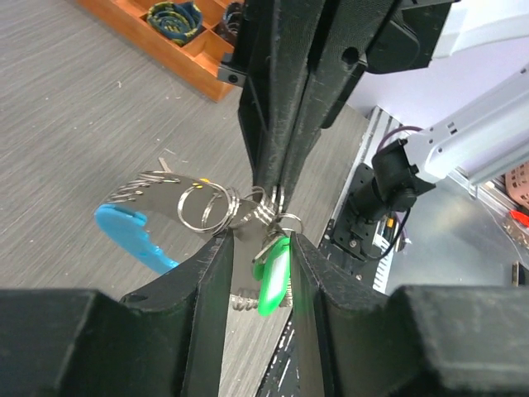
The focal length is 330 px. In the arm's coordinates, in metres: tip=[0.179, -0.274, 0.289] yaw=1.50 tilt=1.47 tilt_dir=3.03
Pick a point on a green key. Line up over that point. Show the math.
Green key: at (276, 269)
Going straight down, the gripper lands at: (259, 236)
Error right in the image ≈ 0.009 m
Error up in the image ≈ -0.014 m
Image right, in the arm's axes = (cos(yaw), sin(yaw)) = (cos(1.50), sin(1.50)) = (0.071, 0.997)
Image up, in the arm's axes = (-sin(yaw), cos(yaw)) = (-0.997, 0.071)
Move = error right × image right + error up × image up = 0.009 × (0.071, 0.997) + (-0.014) × (-0.997, 0.071) = (0.015, 0.008) m
New position = tip + move = (0.179, -0.274) + (0.015, 0.008) = (0.194, -0.266) m
Length of the move = √(0.015² + 0.008²) = 0.017 m
Lined up already (within 0.02 m)? 0.017 < 0.02, so yes
